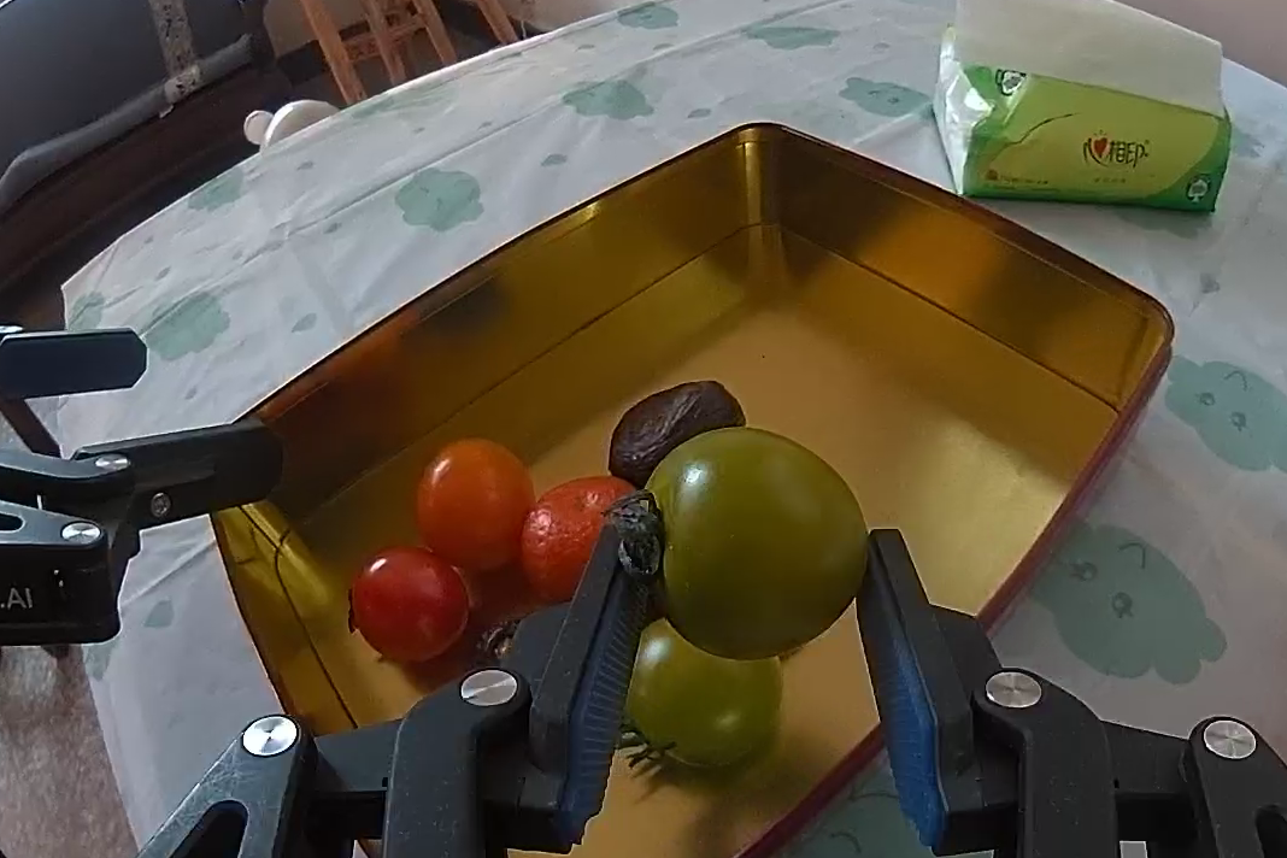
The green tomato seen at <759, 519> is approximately 3.1 centimeters in width.
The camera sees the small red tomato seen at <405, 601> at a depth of 16.3 centimeters.
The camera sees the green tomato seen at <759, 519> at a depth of 10.3 centimeters.
